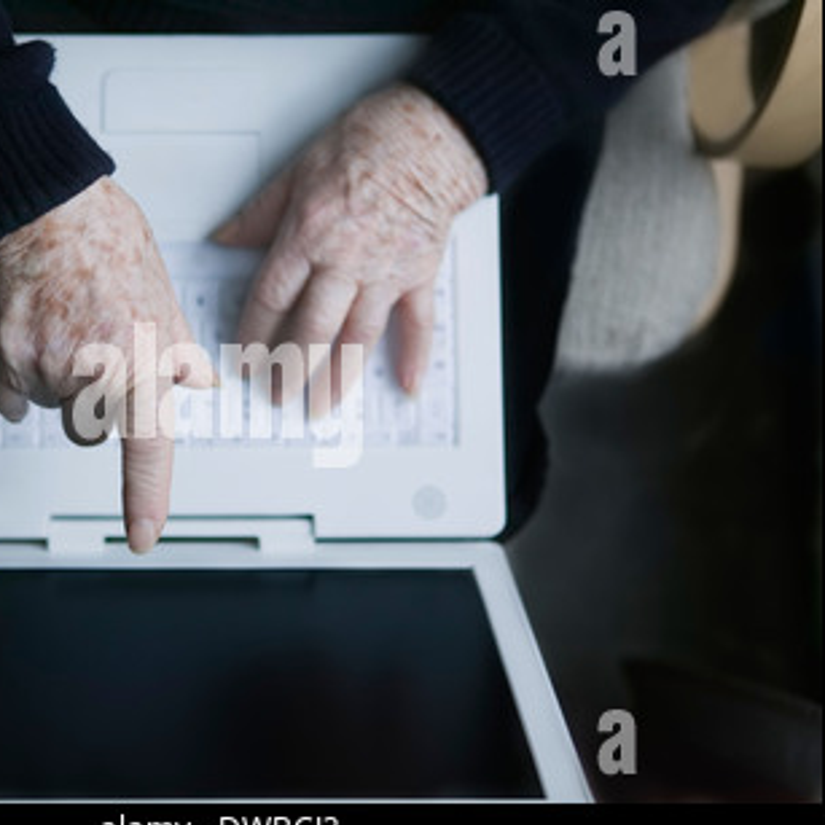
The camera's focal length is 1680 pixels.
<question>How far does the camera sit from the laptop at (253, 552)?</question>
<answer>About 0.816 metres</answer>
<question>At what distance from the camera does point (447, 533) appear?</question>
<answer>About 0.817 metres</answer>
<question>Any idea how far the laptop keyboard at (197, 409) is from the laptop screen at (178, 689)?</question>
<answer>About 0.138 metres</answer>
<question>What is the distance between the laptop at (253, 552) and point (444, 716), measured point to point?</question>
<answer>About 0.129 metres</answer>
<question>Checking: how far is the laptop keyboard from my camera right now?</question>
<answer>About 0.807 metres</answer>
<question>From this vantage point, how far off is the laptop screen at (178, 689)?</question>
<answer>About 0.752 metres</answer>
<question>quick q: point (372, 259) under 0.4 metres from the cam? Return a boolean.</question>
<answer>False</answer>
